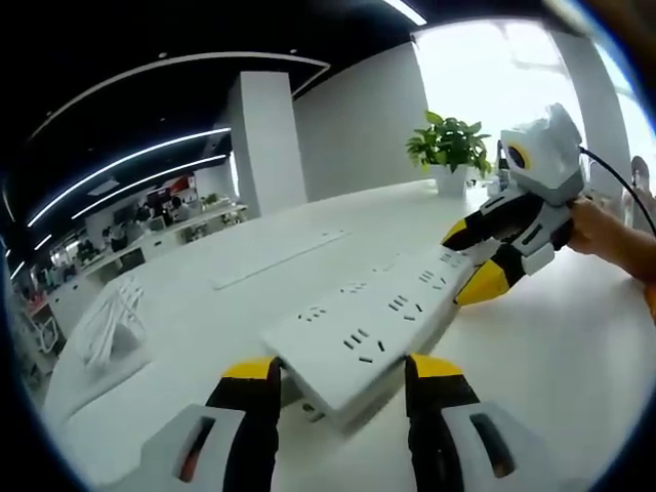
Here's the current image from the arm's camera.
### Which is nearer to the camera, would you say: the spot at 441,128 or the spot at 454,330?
spot at 454,330

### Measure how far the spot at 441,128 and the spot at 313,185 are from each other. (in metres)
3.20

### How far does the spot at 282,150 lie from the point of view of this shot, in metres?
2.63

